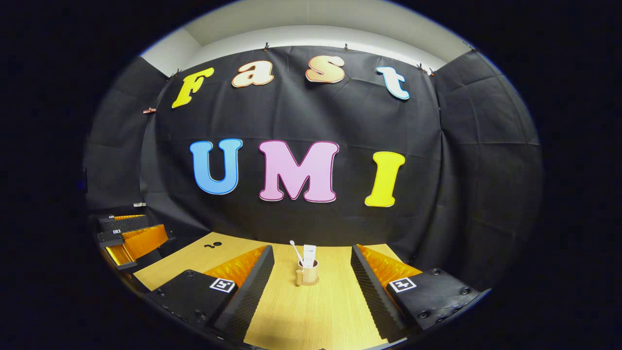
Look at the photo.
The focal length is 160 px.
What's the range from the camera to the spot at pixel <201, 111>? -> About 24.6 in.
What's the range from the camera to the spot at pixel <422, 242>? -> About 27.3 in.
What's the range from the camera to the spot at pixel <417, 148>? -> About 27.2 in.
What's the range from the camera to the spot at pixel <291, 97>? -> About 25.9 in.
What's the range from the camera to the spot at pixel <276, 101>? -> About 25.9 in.
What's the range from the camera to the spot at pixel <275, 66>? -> About 24.5 in.
